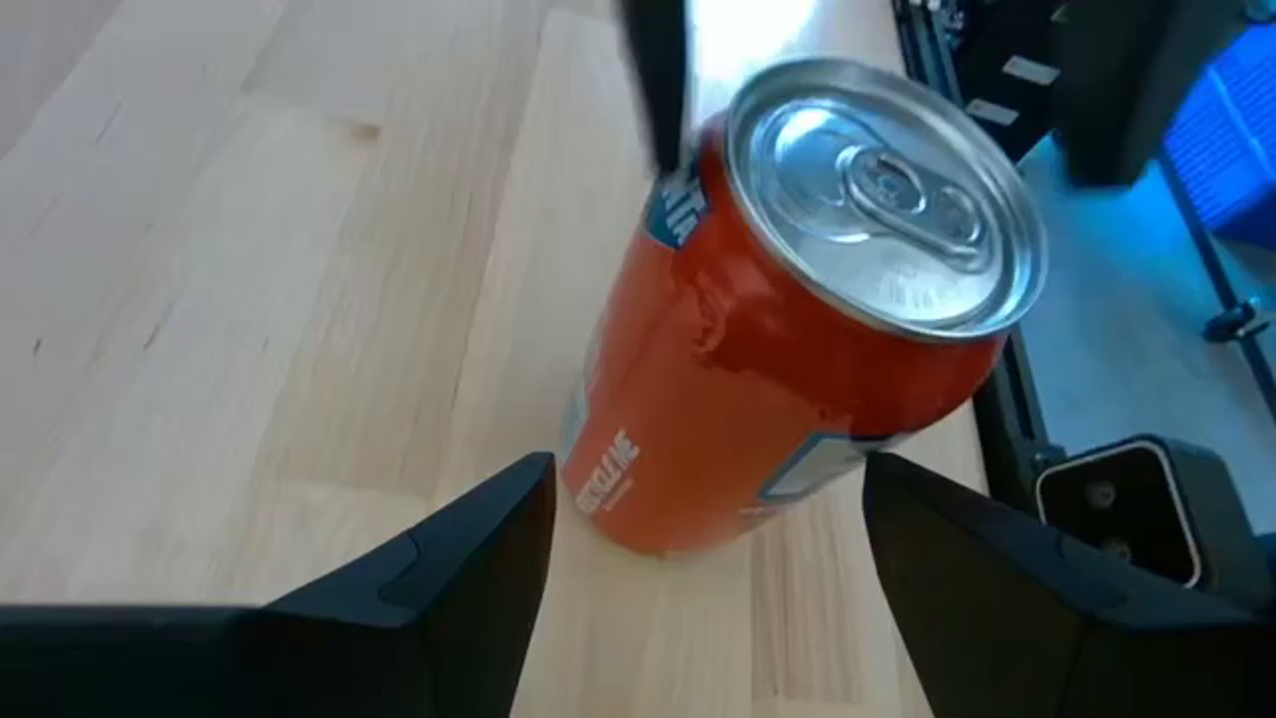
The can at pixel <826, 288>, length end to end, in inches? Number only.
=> 4.8
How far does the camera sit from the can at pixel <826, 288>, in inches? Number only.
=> 3.4
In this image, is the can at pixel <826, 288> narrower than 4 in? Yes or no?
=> Yes
